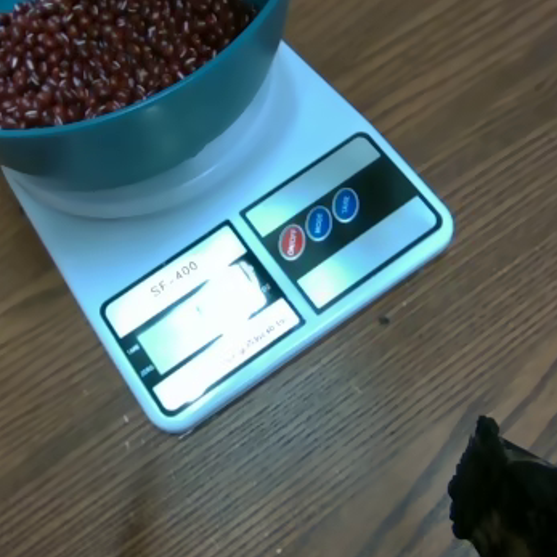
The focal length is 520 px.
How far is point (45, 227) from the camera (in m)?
0.24
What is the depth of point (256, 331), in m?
0.21
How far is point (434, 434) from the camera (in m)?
0.20
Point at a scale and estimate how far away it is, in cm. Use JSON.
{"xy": [223, 257], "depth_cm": 22.3}
